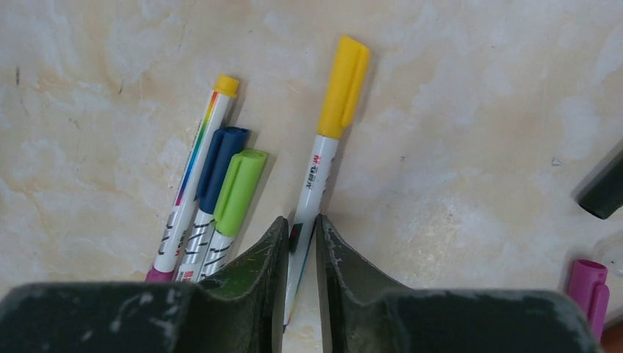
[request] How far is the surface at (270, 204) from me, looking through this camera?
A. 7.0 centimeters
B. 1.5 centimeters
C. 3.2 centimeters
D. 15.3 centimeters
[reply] D. 15.3 centimeters
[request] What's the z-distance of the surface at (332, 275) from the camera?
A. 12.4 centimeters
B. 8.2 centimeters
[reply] B. 8.2 centimeters
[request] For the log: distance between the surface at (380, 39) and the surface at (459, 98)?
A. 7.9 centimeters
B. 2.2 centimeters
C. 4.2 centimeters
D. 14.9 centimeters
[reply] C. 4.2 centimeters
